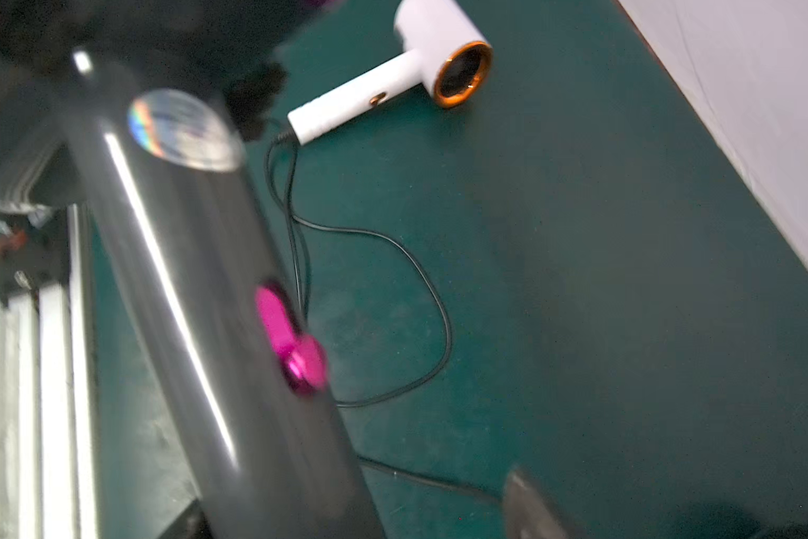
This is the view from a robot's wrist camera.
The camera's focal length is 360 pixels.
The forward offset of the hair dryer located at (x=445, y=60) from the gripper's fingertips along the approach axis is 38.4 centimeters.
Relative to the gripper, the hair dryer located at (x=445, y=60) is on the right.
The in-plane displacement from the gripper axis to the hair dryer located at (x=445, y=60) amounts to 7.9 centimeters right and 12.1 centimeters up.
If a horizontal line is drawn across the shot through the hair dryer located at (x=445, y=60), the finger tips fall below it.
